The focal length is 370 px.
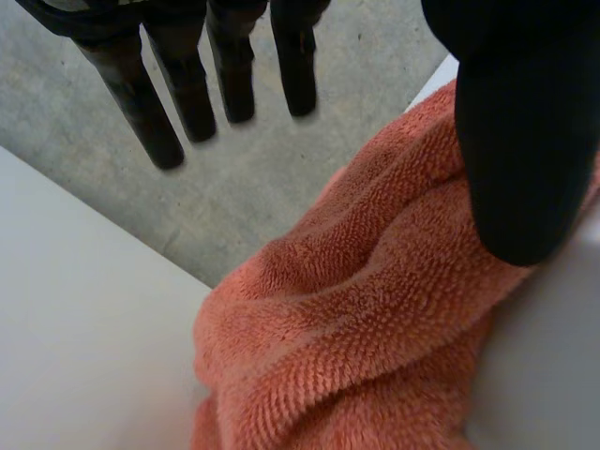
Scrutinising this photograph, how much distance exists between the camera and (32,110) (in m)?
0.414

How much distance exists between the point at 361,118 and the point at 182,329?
318mm

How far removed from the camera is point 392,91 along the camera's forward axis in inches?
17.96

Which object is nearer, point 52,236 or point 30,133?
point 52,236

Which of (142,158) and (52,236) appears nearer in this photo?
(52,236)

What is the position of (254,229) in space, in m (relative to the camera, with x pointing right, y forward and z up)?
(-0.059, 0.465, -0.001)

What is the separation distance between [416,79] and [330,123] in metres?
0.122

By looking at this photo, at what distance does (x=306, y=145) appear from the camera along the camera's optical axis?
0.455 m

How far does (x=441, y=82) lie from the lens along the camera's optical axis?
406 millimetres

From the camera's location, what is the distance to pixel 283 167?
457 millimetres

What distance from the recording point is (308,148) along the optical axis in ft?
1.497

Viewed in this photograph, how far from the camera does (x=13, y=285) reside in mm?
267

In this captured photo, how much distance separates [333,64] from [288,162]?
0.130m

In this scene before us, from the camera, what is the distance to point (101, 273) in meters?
0.343

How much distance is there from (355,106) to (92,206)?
1.122 feet

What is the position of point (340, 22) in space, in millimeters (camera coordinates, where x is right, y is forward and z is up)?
(47, 436, 245)

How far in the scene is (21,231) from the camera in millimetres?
325

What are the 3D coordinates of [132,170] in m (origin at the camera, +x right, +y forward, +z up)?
(-0.201, 0.437, 0.069)

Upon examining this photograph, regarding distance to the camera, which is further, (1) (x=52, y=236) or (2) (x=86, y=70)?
(2) (x=86, y=70)

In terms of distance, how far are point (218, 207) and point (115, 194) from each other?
0.123 m

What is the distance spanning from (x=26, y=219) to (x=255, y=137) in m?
0.249
